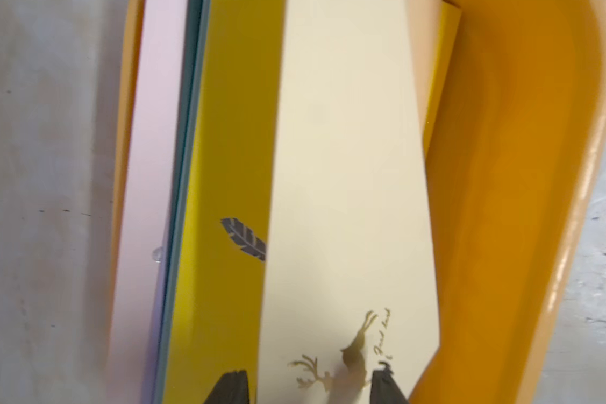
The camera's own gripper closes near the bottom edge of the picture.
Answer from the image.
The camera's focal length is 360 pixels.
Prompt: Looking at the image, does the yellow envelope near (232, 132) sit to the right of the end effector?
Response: No.

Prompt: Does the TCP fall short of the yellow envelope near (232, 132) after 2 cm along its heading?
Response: Yes.

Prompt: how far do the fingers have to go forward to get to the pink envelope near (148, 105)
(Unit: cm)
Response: About 6.0 cm.

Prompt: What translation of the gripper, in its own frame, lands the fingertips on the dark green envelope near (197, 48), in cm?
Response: 3.3 cm left, 7.4 cm up, 6.1 cm forward.

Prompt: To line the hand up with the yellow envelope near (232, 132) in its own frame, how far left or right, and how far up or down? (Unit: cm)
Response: 2.2 cm left, 5.1 cm up.

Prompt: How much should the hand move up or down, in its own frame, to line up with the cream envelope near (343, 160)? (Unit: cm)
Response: 5.7 cm up.

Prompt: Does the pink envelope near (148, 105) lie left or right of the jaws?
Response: Left.

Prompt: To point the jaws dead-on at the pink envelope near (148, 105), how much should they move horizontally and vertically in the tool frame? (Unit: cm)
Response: 5.2 cm left, 5.7 cm up.

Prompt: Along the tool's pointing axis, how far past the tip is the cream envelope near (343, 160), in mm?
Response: About 13 mm.

